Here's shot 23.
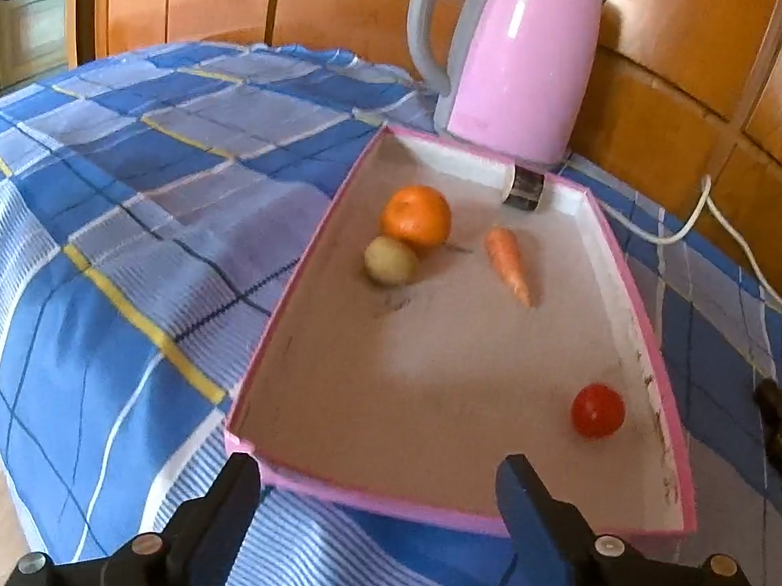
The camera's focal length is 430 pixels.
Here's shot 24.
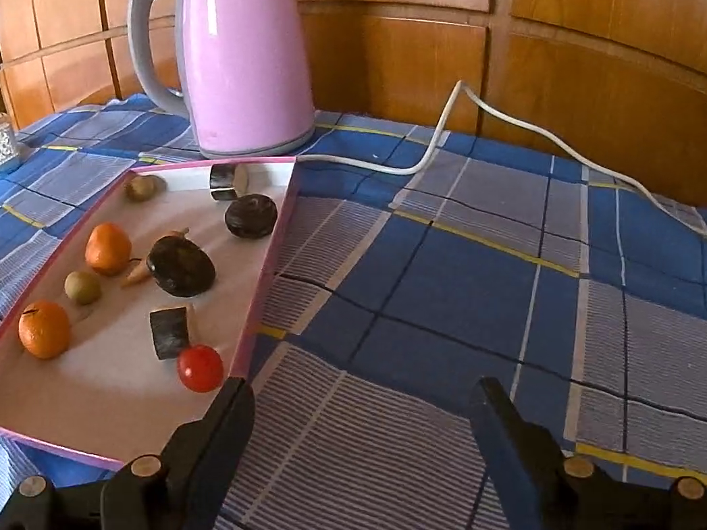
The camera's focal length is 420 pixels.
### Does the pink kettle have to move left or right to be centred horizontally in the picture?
Right.

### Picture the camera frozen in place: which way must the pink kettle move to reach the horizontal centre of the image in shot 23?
Left.

